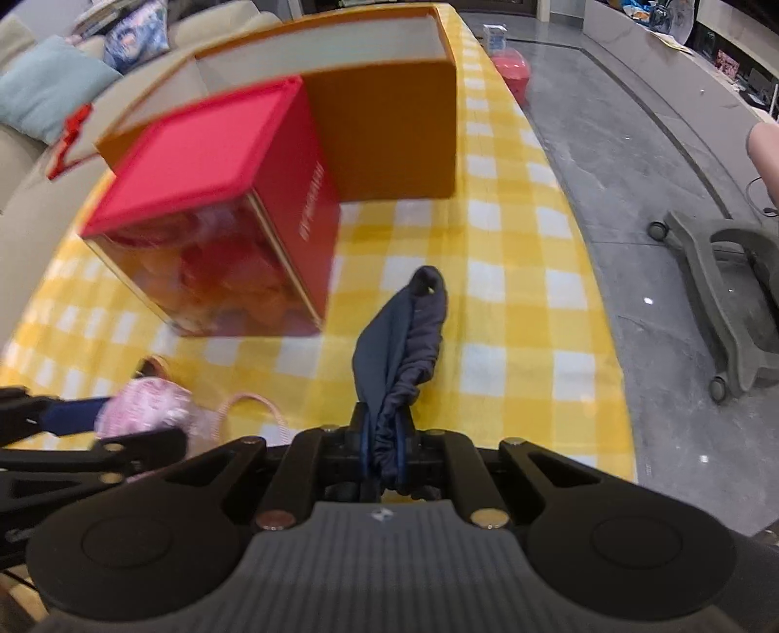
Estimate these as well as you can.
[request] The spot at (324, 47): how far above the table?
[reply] 72 mm
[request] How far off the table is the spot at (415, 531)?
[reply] 128 mm
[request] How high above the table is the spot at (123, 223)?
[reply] 112 mm
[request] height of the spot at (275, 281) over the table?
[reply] 51 mm
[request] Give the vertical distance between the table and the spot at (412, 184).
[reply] 16 mm
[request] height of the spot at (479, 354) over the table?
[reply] 0 mm
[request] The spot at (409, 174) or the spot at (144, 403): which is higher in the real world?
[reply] the spot at (144, 403)
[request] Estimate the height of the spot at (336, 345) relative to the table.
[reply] 0 mm
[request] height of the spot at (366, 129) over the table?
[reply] 68 mm
